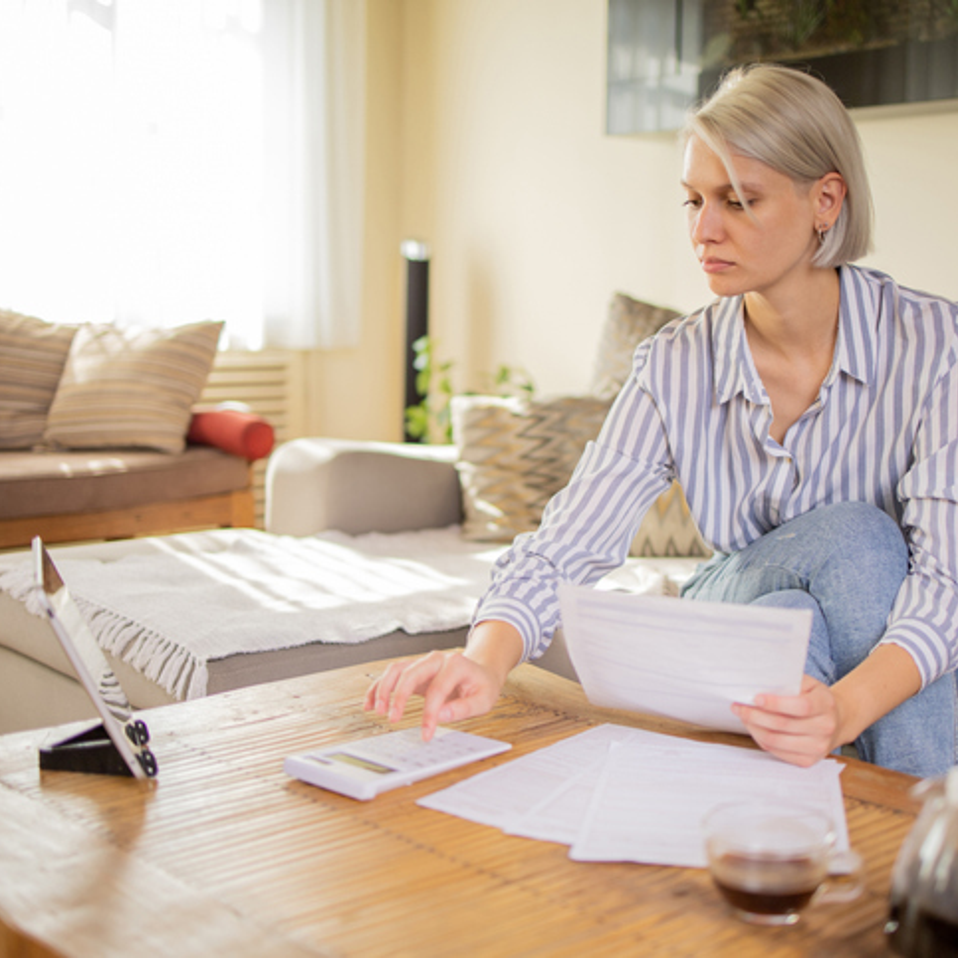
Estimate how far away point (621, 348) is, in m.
2.81
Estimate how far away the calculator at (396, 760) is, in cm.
99.2
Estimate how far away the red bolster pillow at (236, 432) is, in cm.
334.2
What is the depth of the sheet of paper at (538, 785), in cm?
95.8
